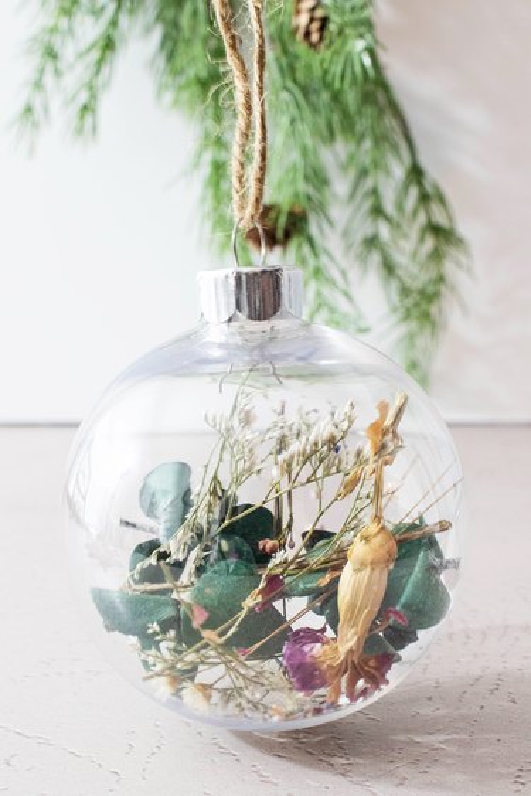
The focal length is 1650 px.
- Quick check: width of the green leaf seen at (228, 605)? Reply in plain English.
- Roughly 21 millimetres.
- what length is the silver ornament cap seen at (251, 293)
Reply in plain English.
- My estimate is 21 millimetres.
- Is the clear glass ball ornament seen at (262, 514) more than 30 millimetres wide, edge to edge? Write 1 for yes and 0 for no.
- 1
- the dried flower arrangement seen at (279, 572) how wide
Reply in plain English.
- Close to 76 millimetres.
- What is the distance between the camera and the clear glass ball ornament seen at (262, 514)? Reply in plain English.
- 325 millimetres from the camera.
